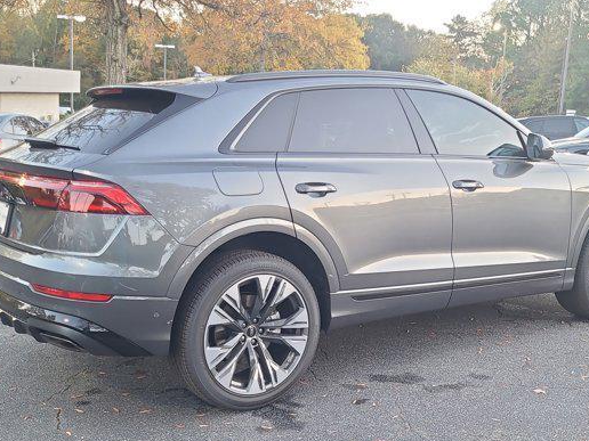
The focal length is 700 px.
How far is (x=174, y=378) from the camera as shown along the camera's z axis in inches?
159

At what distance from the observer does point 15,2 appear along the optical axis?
14406 mm

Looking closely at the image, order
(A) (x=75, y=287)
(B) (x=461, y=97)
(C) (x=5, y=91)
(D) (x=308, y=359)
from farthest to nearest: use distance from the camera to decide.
(C) (x=5, y=91) → (B) (x=461, y=97) → (D) (x=308, y=359) → (A) (x=75, y=287)

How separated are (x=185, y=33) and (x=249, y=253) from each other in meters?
15.5

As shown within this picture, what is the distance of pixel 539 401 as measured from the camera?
3740 mm

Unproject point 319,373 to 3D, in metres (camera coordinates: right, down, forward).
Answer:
(0.15, 0.91, 4.15)

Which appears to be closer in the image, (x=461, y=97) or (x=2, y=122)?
(x=461, y=97)

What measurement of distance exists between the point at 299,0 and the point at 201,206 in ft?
98.7

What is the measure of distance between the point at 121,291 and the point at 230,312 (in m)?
0.57

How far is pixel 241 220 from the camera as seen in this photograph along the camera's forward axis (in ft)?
11.4

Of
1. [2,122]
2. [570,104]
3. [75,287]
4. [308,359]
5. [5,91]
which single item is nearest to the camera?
[75,287]

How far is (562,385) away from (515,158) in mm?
1498

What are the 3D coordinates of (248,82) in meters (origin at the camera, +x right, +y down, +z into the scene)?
(-0.25, -0.75, 3.86)

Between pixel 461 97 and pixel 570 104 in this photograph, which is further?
pixel 570 104

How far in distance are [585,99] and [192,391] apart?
59299mm

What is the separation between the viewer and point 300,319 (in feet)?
12.2

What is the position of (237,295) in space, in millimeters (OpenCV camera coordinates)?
(-282, 377, 3520)

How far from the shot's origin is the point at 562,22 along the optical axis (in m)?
69.1

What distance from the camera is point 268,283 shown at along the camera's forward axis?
3.60 meters

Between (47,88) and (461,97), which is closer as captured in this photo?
(461,97)

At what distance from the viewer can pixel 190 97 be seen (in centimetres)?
365

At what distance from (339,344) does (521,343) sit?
1.23 m

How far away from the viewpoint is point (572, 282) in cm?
493
